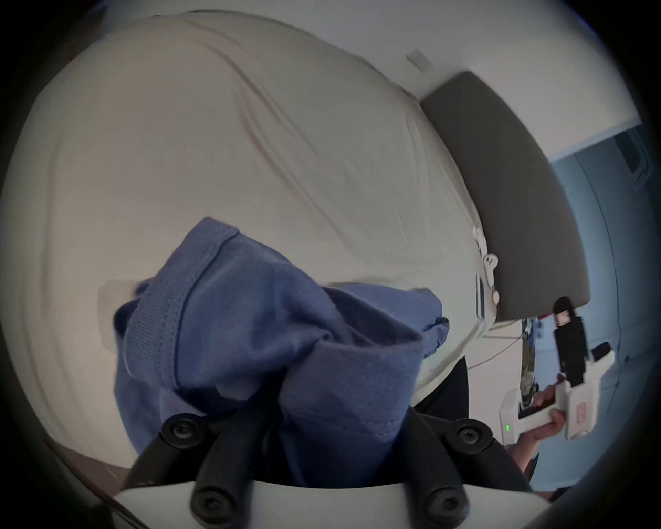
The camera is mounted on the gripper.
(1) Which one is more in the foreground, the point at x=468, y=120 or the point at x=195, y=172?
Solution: Between the point at x=468, y=120 and the point at x=195, y=172, the lens is nearest to the point at x=195, y=172.
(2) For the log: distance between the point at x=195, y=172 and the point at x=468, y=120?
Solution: The estimated distance from the point at x=468, y=120 to the point at x=195, y=172 is 127.9 cm.
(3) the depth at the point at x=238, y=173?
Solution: The point at x=238, y=173 sits 20.2 cm from the camera.
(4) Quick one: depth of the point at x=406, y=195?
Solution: The z-distance from the camera to the point at x=406, y=195 is 40.0 cm.
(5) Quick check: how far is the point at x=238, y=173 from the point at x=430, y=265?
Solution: As the crow flies, the point at x=238, y=173 to the point at x=430, y=265 is 38.5 cm.
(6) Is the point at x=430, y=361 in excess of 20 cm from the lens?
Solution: yes
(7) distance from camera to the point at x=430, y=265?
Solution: In this image, the depth of the point at x=430, y=265 is roughly 38.1 cm.
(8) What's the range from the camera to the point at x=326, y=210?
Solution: Looking through the camera, the point at x=326, y=210 is about 26.0 cm away.
